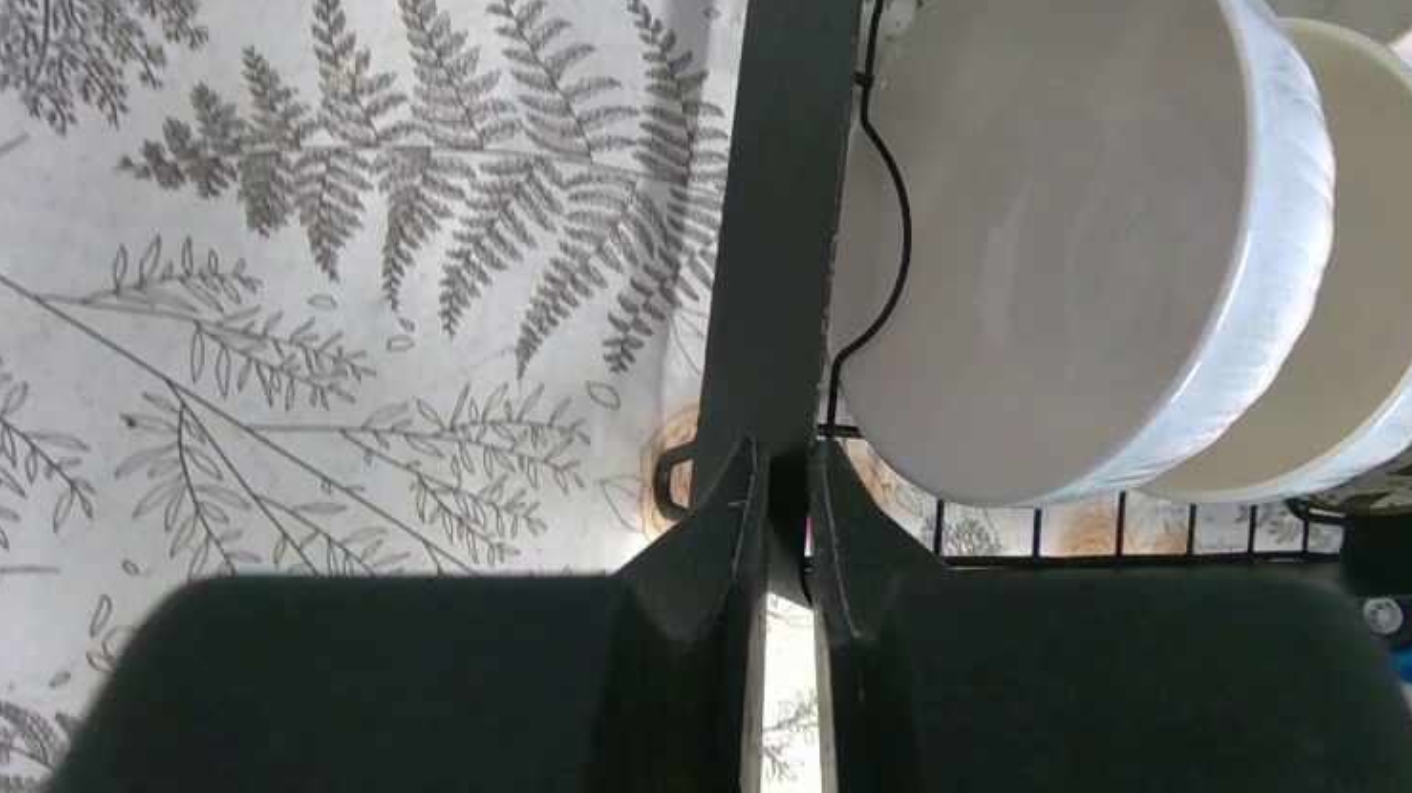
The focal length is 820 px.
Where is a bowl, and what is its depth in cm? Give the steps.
Location: (1099, 123)
Opposite edges: (911, 193), (1331, 236)
Apparent size = √((1331 − 911)² + (236 − 193)²) = 422 px
Actual size ≈ 8.1 cm
Distance = focal length × actual size ÷ apparent size = 820 × 8.1 ÷ 422 = 15.7 cm
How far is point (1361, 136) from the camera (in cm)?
17.0
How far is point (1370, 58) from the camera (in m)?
0.170
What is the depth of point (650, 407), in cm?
20.4
